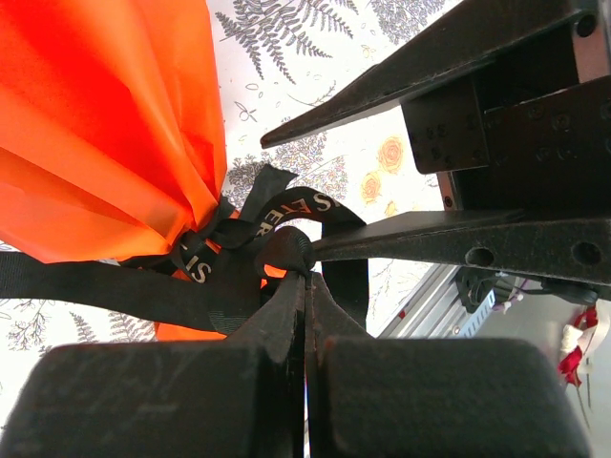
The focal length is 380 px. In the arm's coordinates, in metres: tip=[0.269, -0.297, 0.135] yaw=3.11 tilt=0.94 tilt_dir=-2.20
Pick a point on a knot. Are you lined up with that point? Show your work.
Knot: at (287, 250)
Spot straight below the gripper: (248, 257)
Error right in the image ≈ -0.008 m (measured in the arm's xy plane; from this camera angle, the point appears right of the landing spot)
Error up in the image ≈ 0.012 m
Image right, in the arm's axes = (cos(yaw), sin(yaw)) = (cos(3.11), sin(3.11)) = (-1.000, 0.032)
Image up, in the arm's axes = (-sin(yaw), cos(yaw)) = (-0.032, -1.000)
Move = error right × image right + error up × image up = -0.008 × (-1.000, 0.032) + 0.012 × (-0.032, -1.000) = (0.008, -0.012) m
New position = tip + move = (0.269, -0.297) + (0.008, -0.012) = (0.277, -0.309) m
Length of the move = √(0.008² + (-0.012)²) = 0.014 m
Lined up (within 0.02 m)? 0.014 < 0.02, so yes
